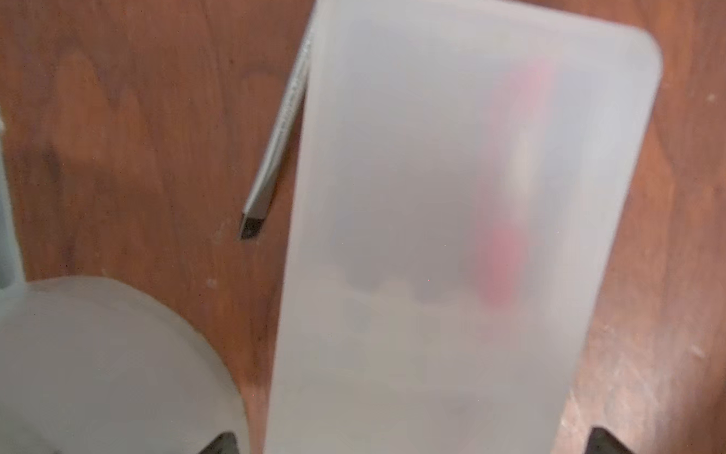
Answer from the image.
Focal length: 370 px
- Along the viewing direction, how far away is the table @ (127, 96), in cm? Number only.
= 11.3
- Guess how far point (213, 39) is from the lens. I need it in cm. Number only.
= 10.6
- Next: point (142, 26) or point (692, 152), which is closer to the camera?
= point (692, 152)
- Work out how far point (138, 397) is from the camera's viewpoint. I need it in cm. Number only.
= 9.4
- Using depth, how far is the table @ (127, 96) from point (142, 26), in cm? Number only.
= 1.8
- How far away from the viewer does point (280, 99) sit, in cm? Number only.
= 10.4
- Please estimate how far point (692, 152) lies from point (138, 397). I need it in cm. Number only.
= 15.0
